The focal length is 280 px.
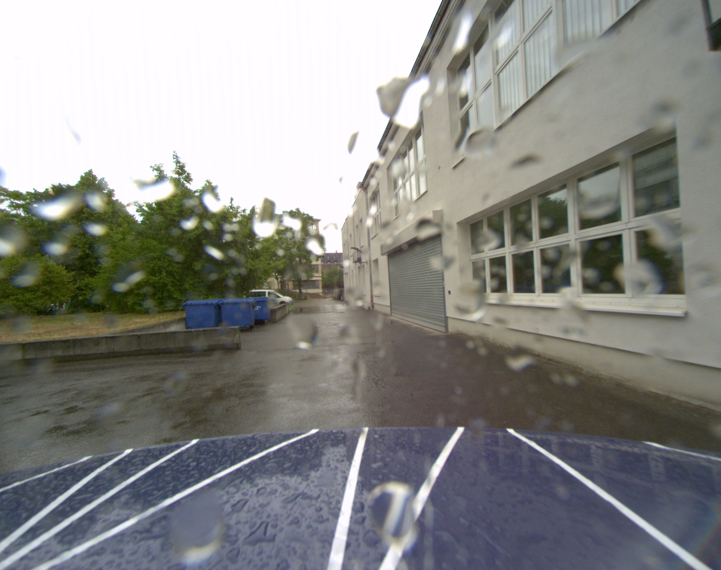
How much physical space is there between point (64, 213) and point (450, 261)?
109ft

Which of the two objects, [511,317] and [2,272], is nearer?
[511,317]

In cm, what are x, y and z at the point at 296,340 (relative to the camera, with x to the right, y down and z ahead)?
(-215, 188, 958)

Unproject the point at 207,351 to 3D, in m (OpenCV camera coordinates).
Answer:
(-3.69, 1.60, 6.88)

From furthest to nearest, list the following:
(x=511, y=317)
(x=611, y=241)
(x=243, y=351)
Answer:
(x=243, y=351) > (x=511, y=317) > (x=611, y=241)

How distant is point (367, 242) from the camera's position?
1940cm

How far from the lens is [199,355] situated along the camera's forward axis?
685 centimetres

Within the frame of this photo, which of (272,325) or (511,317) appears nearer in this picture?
(511,317)

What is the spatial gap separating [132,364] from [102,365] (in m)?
0.68

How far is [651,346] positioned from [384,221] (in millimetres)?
12784

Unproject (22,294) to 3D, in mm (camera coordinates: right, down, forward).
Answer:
(-15496, 432, 13289)

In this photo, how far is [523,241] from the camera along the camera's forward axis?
8.89m

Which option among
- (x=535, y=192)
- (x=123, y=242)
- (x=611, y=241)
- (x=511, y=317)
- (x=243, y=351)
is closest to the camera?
(x=611, y=241)

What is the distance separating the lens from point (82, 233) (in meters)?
24.9

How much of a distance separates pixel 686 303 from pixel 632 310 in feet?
2.68

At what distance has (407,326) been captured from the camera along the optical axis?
11.2 meters

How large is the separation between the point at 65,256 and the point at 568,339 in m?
34.0

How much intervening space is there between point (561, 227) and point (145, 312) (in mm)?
17535

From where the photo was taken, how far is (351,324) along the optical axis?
13.3 meters

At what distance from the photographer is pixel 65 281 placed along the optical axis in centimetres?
1565

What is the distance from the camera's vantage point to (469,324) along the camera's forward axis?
727 cm

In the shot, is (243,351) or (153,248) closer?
(243,351)

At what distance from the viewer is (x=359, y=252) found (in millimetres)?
22301
